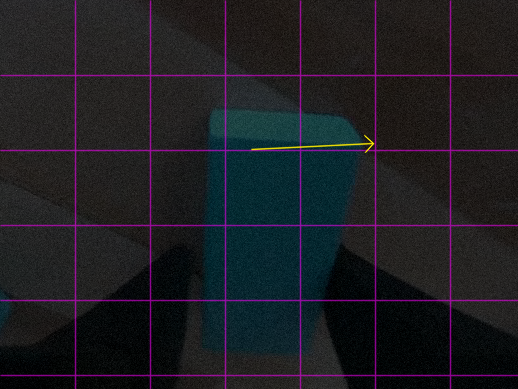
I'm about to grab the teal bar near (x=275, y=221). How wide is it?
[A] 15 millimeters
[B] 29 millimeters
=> [B]
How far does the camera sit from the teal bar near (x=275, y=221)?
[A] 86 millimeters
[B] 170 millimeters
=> [A]
